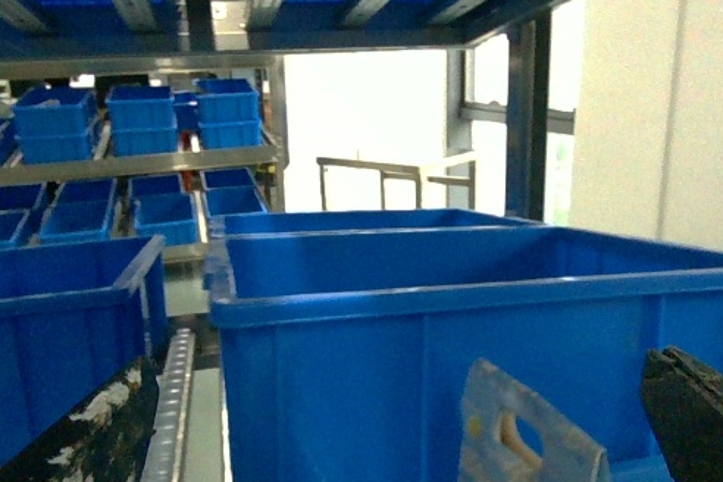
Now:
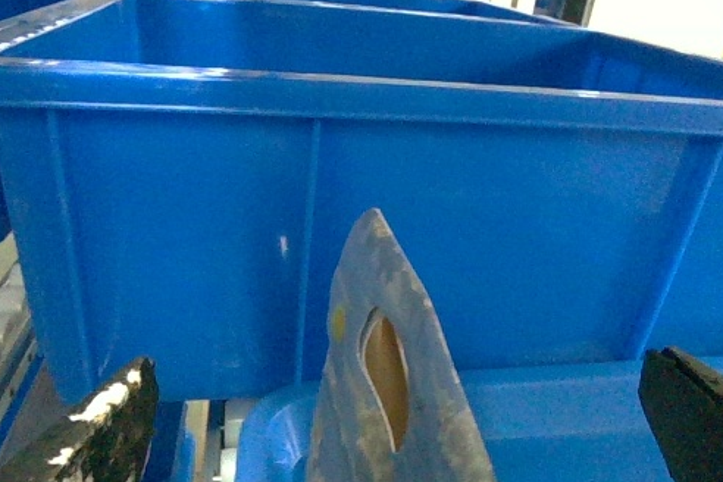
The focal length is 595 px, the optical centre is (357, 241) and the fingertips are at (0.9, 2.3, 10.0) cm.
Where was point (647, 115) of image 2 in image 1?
[613, 286]
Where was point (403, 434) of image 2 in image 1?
[540, 459]
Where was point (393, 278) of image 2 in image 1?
[508, 389]
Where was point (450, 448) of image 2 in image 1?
[572, 444]
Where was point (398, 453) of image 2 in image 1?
[540, 468]
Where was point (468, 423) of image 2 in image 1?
[577, 431]
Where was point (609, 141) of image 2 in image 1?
[593, 305]
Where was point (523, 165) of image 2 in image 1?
[544, 329]
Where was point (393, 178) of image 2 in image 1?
[467, 347]
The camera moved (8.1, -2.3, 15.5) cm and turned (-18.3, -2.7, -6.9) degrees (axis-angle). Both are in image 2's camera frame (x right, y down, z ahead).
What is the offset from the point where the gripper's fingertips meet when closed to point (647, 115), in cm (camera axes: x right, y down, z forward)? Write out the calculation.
Same point in image 1: (613, 286)
Lens distortion: small, but the parallax is too slight for a reliable depth
Depth ≈ 26.7 cm
Right of the camera = (x - centre x) · depth / focal length = (647 - 357) · 26.7 / 595 = 13.0 cm
Down from the camera = (y - centre y) · depth / focal length = (115 - 241) · 26.7 / 595 = -5.7 cm
Offset = (right, down, depth) - fingertips = (13.0, -5.7, 26.7) - (0.9, 2.3, 10.0) = (12.1, -8.0, 16.7) cm
Between the fingers? no
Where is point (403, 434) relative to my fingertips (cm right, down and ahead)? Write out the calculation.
Same point in image 1: (540, 459)
Lens distortion: small
Corrected for the turn = (540, 459) rotated by (18.3, 2.7, 6.9) degrees = (543, 282)
Shift in y = 282 - 434 = -152 px
Pixels from centre = 282 - 241 = 41 px
Depth = (focal length · move down - pixels from centre · move ahead) / shift = (595 · (-2.3) - 41 · 15.5) / (-152) = (-1368.5 - 635.5) / (-152) = -2004 / (-152) = 13.2 cm
Right of the camera = (x - centre x) · depth / focal length = (403 - 357) · 13.2 / 595 = 1.0 cm
Down from the camera = (y - centre y) · depth / focal length = (434 - 241) · 13.2 / 595 = 4.3 cm
Offset = (right, down, depth) - fingertips = (1.0, 4.3, 13.2) - (0.9, 2.3, 10.0) = (0.1, 2.0, 3.2) cm
Between the fingers? no
